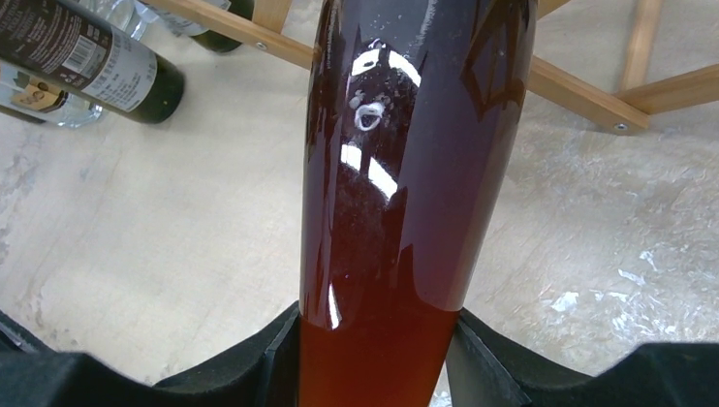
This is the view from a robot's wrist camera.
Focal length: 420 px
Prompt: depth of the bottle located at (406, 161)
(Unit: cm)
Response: It's about 10.6 centimeters away.

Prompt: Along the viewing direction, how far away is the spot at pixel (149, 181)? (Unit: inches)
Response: 17.5 inches from the camera.

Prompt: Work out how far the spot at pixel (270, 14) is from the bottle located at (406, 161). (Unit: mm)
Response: Best guess: 223 millimeters.

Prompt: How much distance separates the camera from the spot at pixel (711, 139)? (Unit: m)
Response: Its depth is about 0.229 meters.

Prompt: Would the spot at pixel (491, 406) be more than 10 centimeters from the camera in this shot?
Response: Nope.

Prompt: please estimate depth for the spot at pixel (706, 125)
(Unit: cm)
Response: Maybe 23.2 centimeters.

